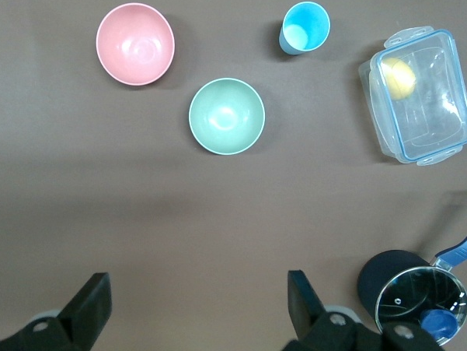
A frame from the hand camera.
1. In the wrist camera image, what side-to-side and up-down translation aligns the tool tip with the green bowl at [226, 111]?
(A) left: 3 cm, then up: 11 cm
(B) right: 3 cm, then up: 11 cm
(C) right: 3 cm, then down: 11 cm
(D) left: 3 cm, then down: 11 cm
(B)
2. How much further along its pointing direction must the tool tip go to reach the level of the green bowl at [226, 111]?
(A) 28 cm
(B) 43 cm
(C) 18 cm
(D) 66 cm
(B)
